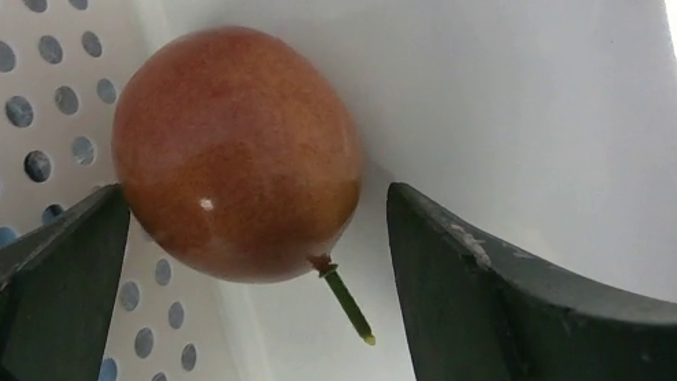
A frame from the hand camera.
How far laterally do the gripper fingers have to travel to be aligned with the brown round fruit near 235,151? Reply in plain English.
Something like 0.4 centimeters to the left.

